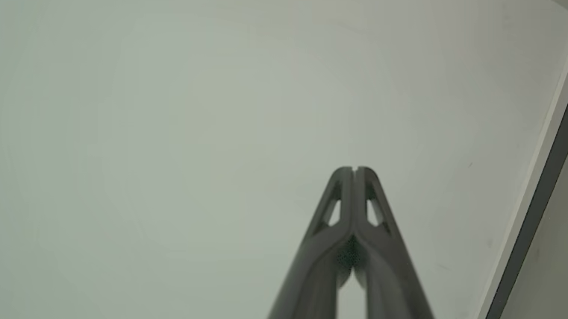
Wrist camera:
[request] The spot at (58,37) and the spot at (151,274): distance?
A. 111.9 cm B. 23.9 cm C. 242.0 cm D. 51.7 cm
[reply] D
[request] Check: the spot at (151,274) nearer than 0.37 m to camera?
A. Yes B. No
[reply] B
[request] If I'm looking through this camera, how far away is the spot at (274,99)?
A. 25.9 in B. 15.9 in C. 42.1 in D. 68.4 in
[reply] A
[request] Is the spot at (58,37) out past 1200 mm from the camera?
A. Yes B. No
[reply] B
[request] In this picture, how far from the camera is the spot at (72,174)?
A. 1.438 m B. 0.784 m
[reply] B
